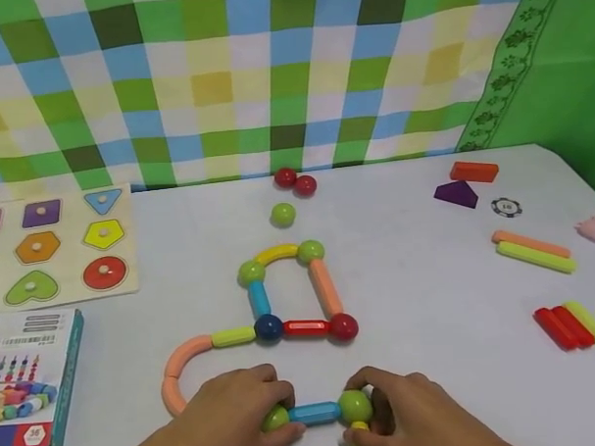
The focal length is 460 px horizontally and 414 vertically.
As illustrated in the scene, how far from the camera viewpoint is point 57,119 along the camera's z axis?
57.7 cm

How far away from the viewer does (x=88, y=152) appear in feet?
2.095

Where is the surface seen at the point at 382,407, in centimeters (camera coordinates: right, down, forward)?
(8.2, 20.5, 49.5)

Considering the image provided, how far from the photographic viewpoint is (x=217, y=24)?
0.518 m

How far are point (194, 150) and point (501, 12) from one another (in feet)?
1.462

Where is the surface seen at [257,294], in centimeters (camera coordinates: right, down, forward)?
(-5.1, 9.7, 57.3)

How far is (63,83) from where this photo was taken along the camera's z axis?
0.535m

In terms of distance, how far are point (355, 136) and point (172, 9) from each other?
344 millimetres

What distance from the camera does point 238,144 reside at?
68.6 cm

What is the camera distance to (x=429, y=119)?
725 millimetres

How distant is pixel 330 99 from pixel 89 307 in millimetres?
448

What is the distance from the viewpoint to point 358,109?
66.8 centimetres

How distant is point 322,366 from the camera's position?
0.536 m

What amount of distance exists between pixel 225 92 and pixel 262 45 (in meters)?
0.087

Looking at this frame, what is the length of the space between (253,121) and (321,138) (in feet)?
0.386

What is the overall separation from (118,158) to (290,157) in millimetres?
269

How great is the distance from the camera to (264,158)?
28.25 inches

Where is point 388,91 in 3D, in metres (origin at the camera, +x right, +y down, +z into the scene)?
(0.123, -0.202, 0.652)
